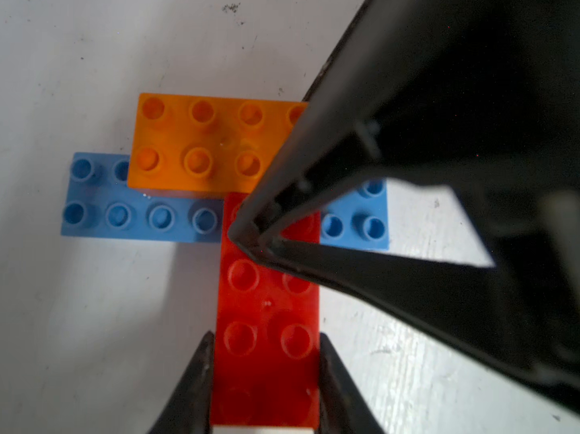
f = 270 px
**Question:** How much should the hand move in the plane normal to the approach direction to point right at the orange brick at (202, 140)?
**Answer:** 0.021 metres to the left, 0.060 metres up

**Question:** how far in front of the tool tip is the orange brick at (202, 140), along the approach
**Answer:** about 0.027 metres

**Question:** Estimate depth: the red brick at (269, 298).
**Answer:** about 0.085 metres

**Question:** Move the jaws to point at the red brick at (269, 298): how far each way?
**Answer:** 0.001 metres to the right, 0.021 metres up

